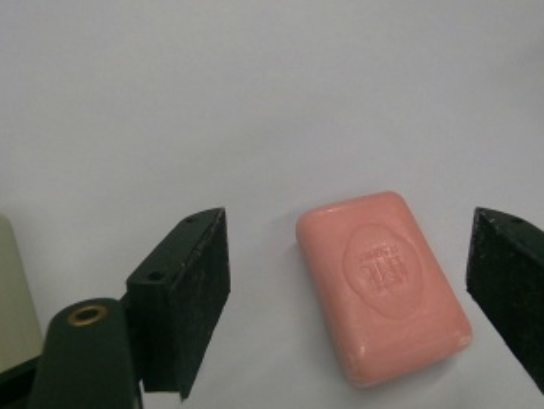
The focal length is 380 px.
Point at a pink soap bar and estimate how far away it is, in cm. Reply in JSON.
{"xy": [395, 316], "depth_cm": 14.8}
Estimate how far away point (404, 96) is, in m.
0.253
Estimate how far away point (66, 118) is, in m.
0.225
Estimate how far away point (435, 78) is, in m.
0.264
